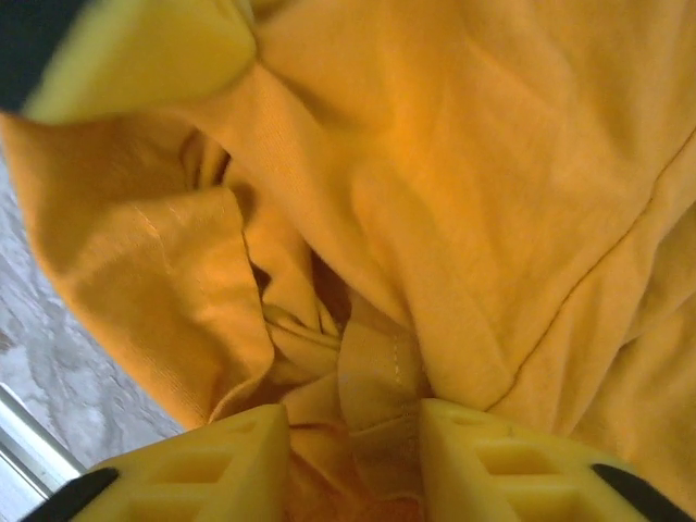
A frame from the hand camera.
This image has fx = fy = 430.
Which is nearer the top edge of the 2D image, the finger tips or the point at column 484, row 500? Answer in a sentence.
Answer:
The finger tips are closer to the top edge than the point at column 484, row 500.
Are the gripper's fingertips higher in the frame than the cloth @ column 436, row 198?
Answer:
No.
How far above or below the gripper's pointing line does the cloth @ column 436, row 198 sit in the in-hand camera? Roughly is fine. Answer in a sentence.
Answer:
For the arm to point straight at the cloth, its up/down shift in the gripper's own frame is 4 centimetres up.
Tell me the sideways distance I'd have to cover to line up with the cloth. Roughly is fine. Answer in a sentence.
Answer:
Seen from the wrist camera, the cloth is offset from the fingertips by 2 centimetres to the right.
